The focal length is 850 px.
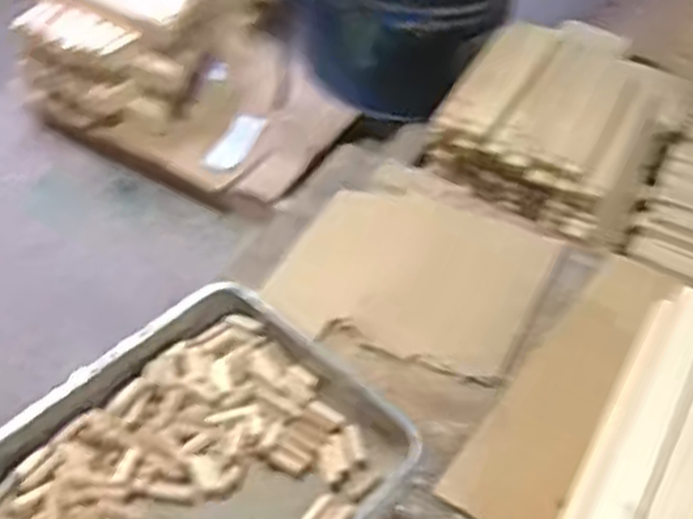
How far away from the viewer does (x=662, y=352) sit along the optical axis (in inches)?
35.65

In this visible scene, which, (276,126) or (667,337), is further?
(276,126)

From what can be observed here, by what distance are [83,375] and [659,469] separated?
1.830 feet

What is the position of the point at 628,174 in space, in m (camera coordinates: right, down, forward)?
(0.580, -0.173, 1.741)

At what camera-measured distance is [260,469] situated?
79.4 cm

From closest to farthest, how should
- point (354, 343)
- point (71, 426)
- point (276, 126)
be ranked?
1. point (71, 426)
2. point (354, 343)
3. point (276, 126)

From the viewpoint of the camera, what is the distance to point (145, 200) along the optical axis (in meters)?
2.150

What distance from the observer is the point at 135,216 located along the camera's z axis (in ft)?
6.909

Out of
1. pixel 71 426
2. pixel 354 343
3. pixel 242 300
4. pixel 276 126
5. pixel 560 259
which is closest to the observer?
pixel 71 426

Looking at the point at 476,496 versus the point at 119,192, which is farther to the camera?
the point at 119,192

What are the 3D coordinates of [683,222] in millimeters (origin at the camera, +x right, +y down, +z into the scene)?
(764, -82, 1905)

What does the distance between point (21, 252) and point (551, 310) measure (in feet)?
4.561

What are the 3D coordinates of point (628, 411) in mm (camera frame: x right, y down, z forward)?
(295, 159, 864)

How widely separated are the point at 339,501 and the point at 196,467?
13.7 centimetres

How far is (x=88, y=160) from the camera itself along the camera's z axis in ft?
7.322

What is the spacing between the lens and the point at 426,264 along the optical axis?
1112 millimetres

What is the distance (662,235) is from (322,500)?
136.6 cm

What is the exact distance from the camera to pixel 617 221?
1.783 meters

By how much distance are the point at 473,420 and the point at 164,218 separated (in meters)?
1.308

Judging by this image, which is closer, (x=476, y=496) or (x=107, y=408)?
(x=107, y=408)

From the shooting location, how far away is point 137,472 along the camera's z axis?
0.771m

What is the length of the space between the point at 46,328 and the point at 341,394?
3.882ft

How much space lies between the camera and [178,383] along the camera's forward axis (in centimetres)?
82.7
